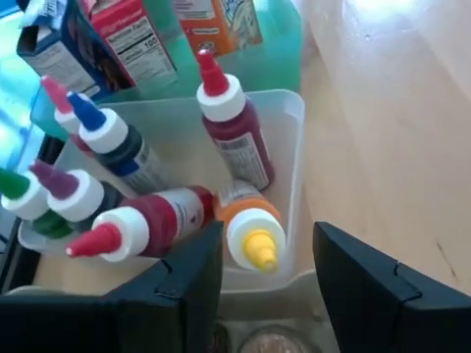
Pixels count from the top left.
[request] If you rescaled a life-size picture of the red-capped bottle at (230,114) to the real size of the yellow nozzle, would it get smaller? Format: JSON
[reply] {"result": "yes"}
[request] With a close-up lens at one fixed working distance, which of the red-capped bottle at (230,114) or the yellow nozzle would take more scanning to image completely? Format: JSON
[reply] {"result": "the red-capped bottle"}
